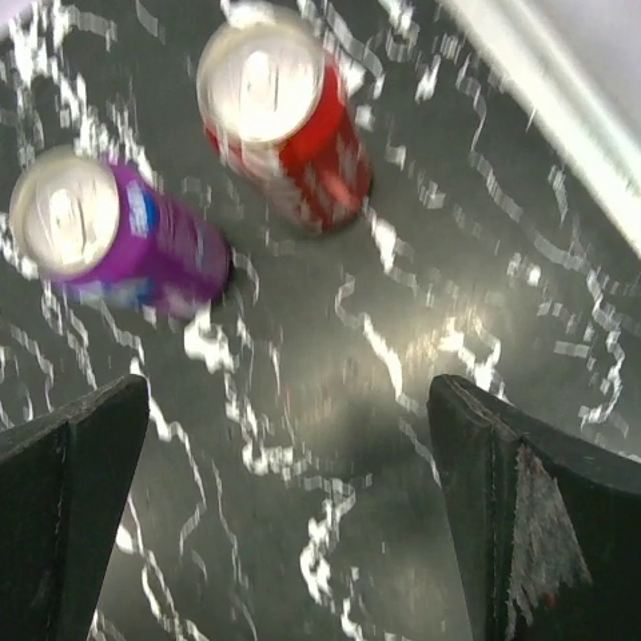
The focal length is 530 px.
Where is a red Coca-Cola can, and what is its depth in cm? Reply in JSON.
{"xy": [273, 94], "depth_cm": 21.0}
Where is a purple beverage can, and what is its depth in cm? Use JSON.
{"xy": [119, 243], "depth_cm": 22.4}
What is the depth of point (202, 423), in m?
0.322
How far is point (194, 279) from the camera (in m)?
0.285
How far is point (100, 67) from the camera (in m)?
0.367
